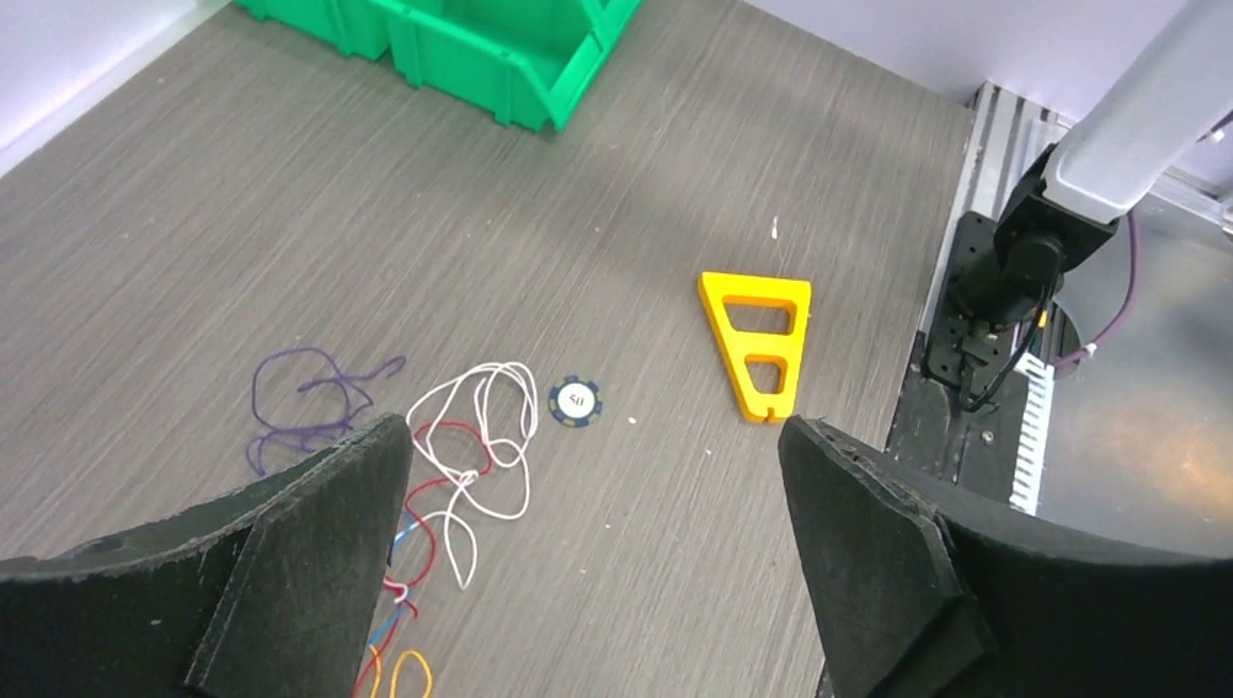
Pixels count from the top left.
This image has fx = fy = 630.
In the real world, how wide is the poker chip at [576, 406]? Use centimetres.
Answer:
~3.9 centimetres
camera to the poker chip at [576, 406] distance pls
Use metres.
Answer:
~0.472 metres
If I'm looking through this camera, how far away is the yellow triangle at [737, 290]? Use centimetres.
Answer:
~52.4 centimetres
